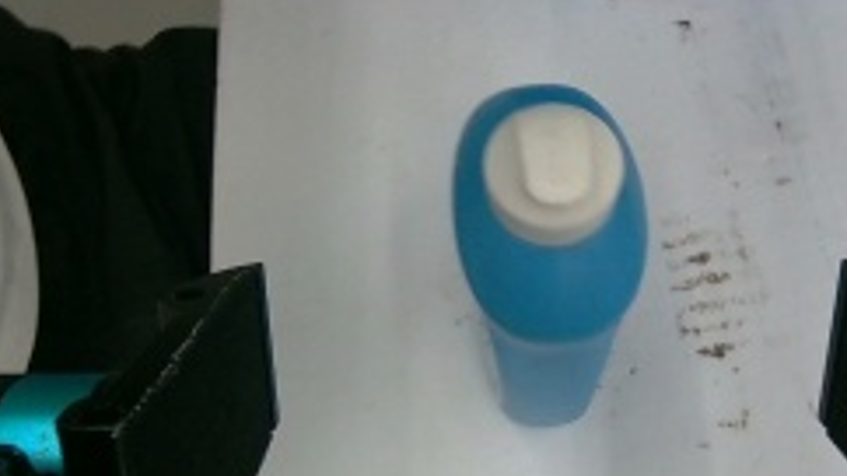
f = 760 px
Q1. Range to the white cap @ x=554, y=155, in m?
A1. around 0.170 m

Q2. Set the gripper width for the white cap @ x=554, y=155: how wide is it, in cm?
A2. around 3.2 cm

